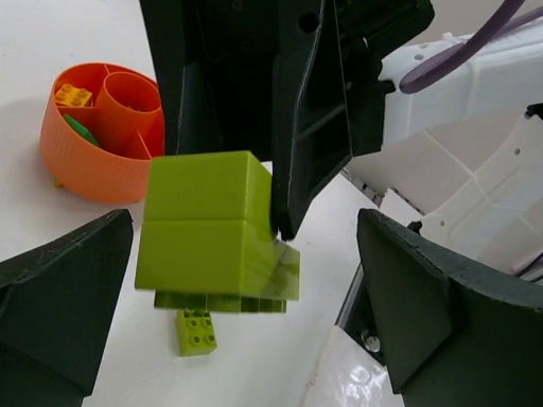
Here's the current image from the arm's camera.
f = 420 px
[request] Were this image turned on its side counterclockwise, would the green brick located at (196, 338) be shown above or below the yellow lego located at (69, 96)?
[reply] Above
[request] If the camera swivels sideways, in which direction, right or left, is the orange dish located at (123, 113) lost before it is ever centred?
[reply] Right
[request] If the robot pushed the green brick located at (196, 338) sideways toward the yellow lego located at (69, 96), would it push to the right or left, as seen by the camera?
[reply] Left
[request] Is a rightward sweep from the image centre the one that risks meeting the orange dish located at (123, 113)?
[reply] No
